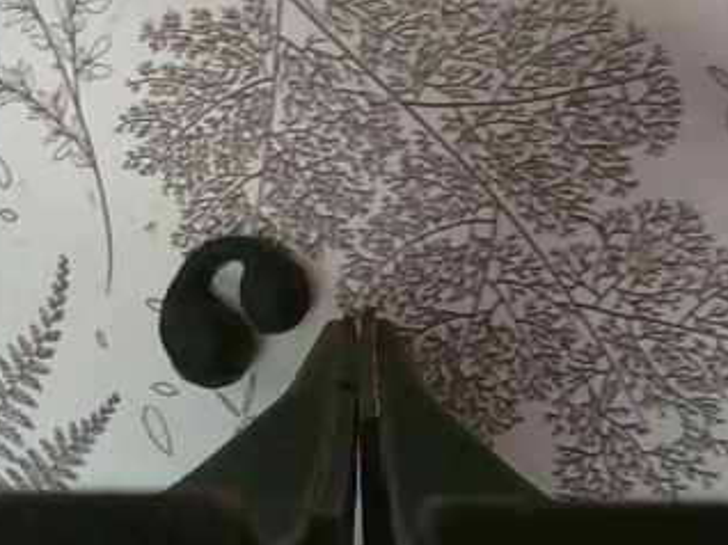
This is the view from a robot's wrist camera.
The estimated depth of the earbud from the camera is 0.158 m.
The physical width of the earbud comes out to 0.019 m.
